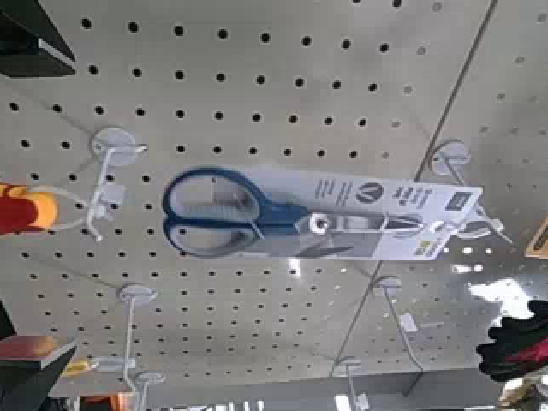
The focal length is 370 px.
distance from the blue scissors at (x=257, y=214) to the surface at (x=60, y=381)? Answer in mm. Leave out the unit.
423
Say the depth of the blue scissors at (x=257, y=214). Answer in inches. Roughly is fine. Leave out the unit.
9
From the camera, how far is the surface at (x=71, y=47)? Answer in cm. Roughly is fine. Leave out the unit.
23
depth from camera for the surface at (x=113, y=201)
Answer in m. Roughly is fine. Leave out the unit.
0.30
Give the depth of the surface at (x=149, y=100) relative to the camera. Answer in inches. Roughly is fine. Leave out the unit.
10
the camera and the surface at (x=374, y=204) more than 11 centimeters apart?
Yes
